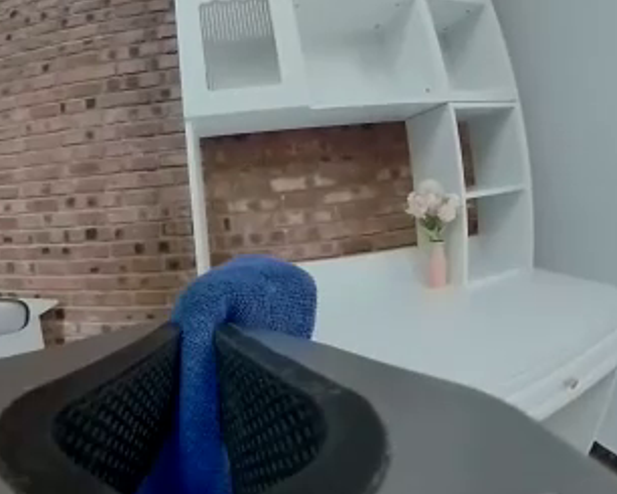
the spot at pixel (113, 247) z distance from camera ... 91cm
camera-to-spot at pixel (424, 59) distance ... 80cm
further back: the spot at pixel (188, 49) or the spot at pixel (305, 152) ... the spot at pixel (305, 152)
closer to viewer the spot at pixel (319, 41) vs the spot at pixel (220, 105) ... the spot at pixel (220, 105)
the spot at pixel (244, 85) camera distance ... 64cm
